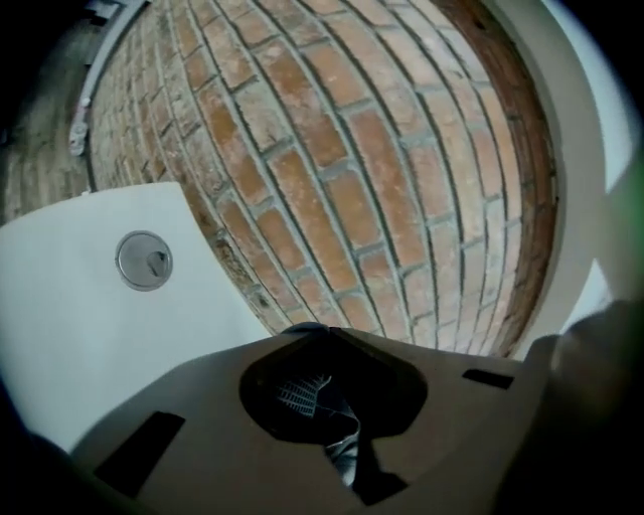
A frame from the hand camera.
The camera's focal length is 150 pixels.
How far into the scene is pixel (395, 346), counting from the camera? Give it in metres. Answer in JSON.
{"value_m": 0.068}
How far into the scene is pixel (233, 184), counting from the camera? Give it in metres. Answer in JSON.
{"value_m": 0.198}
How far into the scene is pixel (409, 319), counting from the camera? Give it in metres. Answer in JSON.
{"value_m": 0.276}
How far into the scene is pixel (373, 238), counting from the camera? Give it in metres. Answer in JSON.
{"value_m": 0.215}
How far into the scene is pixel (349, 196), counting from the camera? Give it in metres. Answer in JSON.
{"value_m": 0.194}
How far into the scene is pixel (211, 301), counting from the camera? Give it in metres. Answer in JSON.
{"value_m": 0.168}
